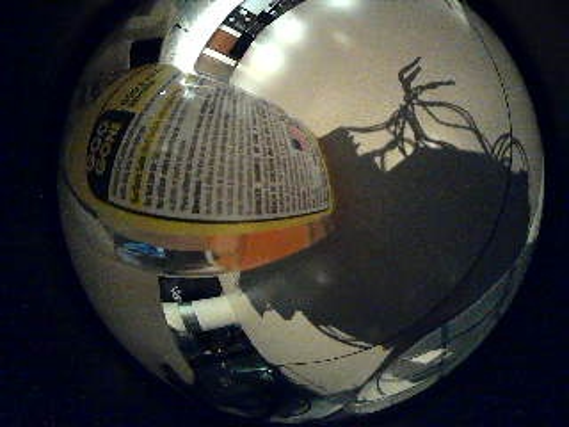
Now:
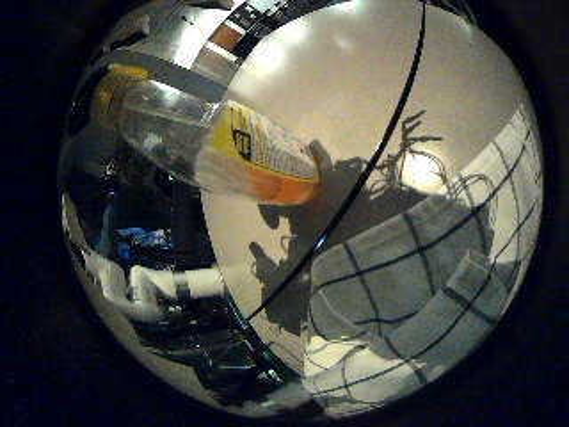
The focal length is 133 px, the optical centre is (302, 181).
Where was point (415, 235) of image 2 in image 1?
moved
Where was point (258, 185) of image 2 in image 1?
moved
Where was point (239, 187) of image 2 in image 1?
moved
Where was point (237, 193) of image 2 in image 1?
moved
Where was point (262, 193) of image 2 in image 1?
moved
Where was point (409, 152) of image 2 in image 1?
moved
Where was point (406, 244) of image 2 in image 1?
moved
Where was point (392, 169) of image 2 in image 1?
moved
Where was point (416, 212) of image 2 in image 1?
moved
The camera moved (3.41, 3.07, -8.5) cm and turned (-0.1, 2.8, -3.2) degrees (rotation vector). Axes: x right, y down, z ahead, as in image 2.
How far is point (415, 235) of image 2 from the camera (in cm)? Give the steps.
In image 1: it moved, so can't triangulate
Depth by eye: about 7.4 cm
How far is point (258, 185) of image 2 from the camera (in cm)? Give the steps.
In image 1: it moved, so can't triangulate
Depth by eye: about 8.2 cm
